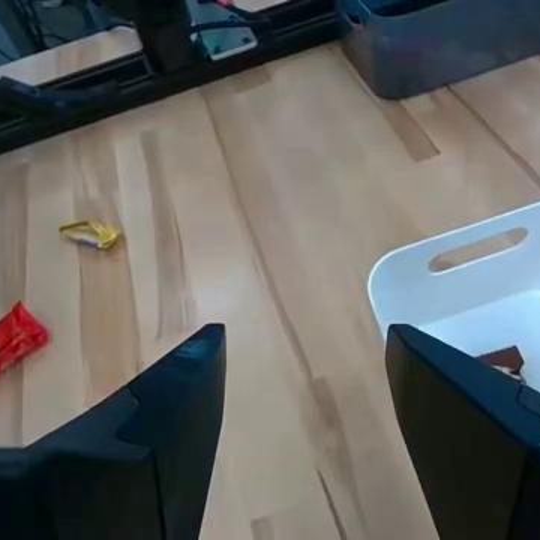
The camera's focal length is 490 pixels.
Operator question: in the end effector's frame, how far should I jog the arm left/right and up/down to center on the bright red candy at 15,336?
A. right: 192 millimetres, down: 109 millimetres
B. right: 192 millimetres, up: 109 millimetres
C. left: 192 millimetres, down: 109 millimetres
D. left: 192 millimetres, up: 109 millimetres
C
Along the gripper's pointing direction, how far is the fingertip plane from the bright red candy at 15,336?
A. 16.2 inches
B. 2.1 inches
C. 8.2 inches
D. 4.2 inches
C
